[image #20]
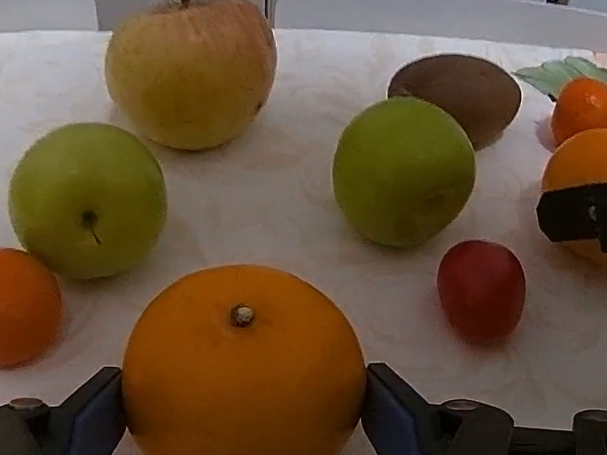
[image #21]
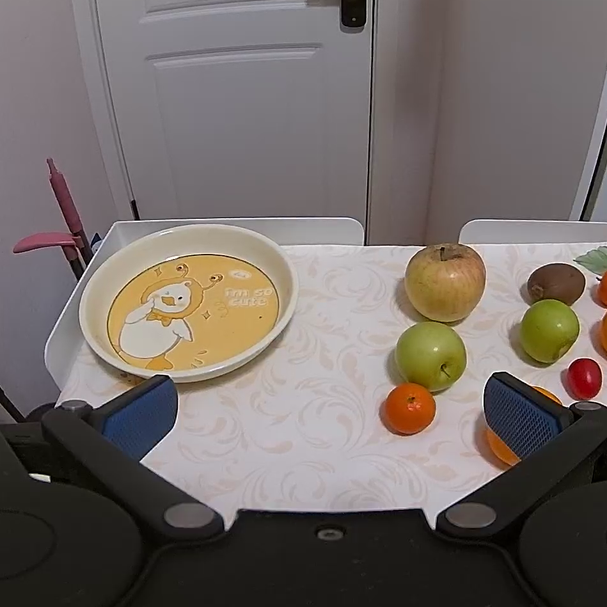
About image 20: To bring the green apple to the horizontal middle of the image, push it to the right.
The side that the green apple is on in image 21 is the right.
